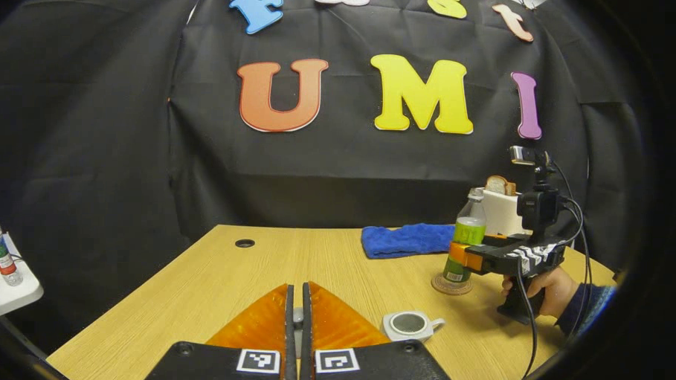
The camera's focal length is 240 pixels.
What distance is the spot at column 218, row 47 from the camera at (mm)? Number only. 640
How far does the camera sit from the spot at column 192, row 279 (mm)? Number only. 360
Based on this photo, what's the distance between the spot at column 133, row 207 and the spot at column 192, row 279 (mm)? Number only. 403
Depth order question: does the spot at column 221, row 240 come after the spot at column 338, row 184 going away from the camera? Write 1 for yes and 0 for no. 0
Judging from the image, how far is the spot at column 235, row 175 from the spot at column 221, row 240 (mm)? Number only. 244
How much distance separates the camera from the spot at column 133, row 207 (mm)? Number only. 522
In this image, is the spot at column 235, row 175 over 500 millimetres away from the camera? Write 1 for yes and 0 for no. 1
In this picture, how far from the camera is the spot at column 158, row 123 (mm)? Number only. 590
